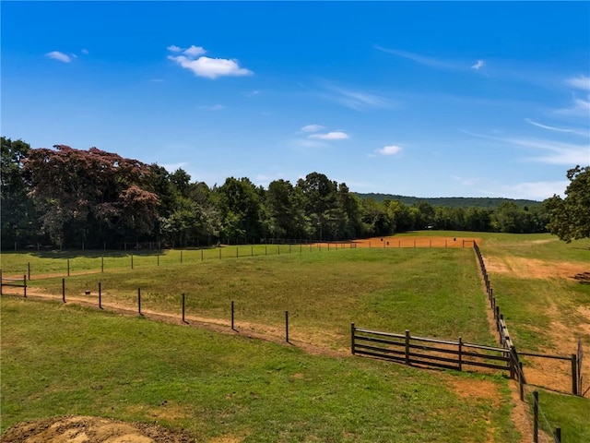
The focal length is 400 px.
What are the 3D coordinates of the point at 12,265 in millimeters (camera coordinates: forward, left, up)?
(38094, 27140, -4206)

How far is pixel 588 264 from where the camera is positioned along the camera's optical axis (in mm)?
42594

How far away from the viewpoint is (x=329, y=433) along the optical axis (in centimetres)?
905

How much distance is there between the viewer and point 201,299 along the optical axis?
23938 mm

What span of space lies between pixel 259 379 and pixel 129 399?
12.1 feet

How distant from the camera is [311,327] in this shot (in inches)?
735

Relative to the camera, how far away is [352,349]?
15.0 metres

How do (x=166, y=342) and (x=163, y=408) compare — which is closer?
(x=163, y=408)

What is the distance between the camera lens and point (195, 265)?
39.5 metres

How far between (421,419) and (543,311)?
57.5 feet

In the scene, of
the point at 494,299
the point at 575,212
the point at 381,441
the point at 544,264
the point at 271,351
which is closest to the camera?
the point at 381,441

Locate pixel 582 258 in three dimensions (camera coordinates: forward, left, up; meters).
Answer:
(47.28, -34.24, -4.45)

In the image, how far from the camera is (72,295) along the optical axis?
76.6 feet

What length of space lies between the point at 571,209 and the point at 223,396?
37467mm

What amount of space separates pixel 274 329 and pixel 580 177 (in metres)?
34.4

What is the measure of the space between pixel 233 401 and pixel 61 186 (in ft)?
163

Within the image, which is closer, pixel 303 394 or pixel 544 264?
pixel 303 394

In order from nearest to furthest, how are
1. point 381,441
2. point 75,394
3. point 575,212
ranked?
point 381,441
point 75,394
point 575,212

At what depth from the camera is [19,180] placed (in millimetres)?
55125

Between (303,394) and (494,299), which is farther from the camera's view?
(494,299)

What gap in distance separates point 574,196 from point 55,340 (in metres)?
41.5

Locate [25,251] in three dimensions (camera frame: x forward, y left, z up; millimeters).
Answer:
(51094, 34740, -3860)

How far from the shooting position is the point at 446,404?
422 inches
